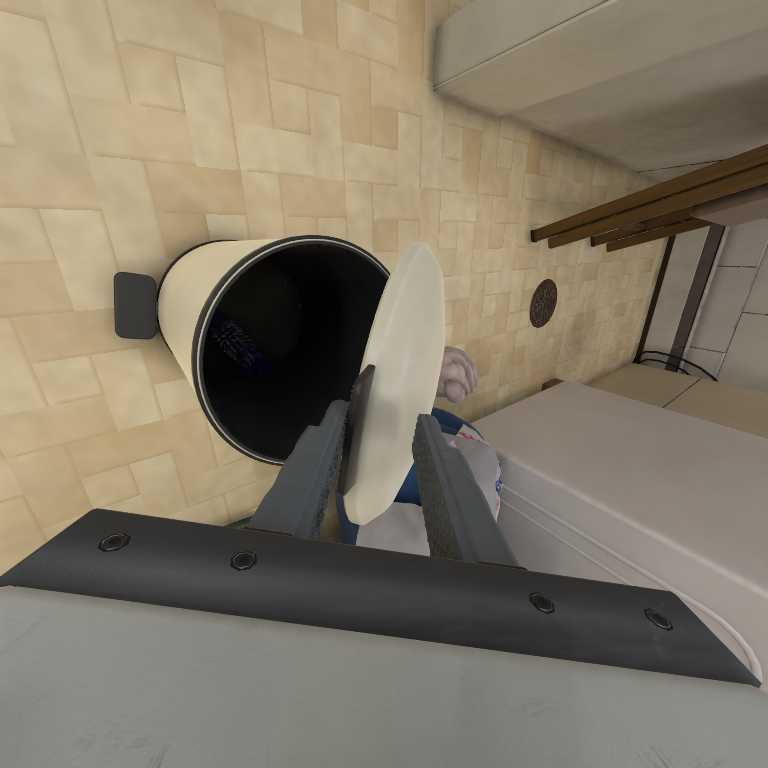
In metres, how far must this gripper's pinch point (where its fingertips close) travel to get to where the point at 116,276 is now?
0.489

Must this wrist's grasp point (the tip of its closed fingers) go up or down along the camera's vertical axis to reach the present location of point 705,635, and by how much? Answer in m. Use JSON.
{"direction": "down", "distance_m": 0.024}

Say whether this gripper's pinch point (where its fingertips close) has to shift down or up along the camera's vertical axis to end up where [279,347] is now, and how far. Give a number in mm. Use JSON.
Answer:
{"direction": "up", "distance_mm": 96}

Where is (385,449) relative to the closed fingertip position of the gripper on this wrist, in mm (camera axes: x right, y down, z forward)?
(3, 16, 8)

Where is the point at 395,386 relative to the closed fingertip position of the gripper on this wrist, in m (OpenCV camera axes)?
(0.009, -0.024, -0.001)

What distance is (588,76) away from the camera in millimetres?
645

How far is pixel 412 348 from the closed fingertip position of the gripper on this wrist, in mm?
52

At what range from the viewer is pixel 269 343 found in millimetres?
648

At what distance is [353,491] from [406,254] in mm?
162

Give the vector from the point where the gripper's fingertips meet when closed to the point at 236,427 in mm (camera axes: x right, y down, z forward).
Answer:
(-168, 25, 186)

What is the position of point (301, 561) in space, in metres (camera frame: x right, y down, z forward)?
(-0.016, 0.035, 0.067)

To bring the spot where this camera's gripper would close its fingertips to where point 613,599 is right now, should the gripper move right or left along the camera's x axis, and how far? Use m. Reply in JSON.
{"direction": "right", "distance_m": 0.050}

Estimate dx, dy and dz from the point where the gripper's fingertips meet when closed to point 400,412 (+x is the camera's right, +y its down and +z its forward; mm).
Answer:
(12, -7, 8)

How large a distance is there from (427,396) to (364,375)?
0.087 m

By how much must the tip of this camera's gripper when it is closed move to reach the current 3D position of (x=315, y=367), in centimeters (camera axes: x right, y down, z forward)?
(-11.8, -5.4, 38.9)

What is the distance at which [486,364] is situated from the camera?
1132 mm

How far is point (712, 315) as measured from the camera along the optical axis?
5.614 feet

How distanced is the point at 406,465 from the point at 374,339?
0.378ft

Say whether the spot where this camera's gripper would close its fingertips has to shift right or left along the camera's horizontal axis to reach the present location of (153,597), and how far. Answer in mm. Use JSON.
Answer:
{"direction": "left", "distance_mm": 35}

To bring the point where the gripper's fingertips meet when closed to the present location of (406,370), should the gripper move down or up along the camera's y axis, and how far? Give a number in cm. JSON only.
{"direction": "up", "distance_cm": 3.4}
